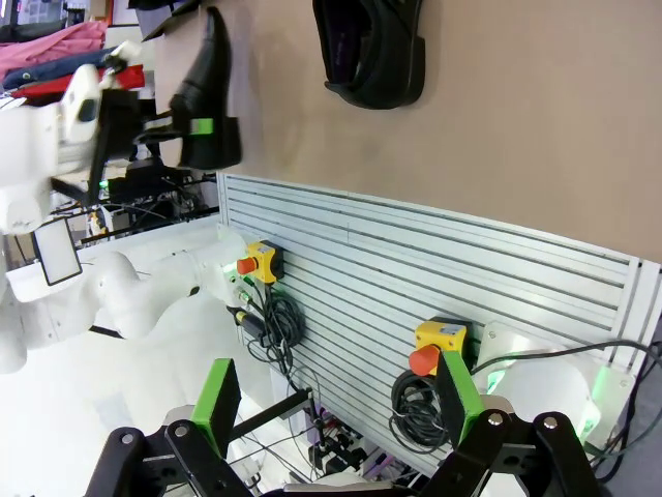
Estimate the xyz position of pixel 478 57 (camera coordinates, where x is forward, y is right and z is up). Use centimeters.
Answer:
(29.8, 13.8, 18.4)

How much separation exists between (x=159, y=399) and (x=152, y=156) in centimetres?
255.2

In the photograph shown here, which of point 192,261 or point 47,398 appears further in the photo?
point 47,398

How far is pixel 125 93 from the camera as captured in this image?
0.39 metres

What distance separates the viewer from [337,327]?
2.627ft

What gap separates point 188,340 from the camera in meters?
1.37

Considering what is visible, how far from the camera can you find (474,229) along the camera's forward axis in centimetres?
50.2

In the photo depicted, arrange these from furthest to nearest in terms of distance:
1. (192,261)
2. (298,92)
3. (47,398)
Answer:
1. (47,398)
2. (192,261)
3. (298,92)

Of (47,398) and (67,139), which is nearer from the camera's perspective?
(67,139)

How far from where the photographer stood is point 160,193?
2.93 m

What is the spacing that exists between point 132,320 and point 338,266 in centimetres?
46.7

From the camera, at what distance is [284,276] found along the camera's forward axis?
899 millimetres

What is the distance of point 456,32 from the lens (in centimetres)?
30.3

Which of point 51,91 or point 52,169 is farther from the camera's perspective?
point 51,91

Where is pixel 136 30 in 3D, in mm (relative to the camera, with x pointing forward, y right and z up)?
(1724, -1147, 1327)

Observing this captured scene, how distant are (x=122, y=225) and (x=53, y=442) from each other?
2645 millimetres

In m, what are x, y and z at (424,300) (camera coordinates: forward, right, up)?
(0.603, 0.155, -0.074)

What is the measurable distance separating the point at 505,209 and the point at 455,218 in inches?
7.65

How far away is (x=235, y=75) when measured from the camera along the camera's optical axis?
590mm

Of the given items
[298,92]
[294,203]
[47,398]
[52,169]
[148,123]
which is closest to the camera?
[52,169]

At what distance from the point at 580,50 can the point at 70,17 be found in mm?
6576

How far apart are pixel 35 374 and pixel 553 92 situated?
148.2cm

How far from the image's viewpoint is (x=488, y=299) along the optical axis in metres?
0.51
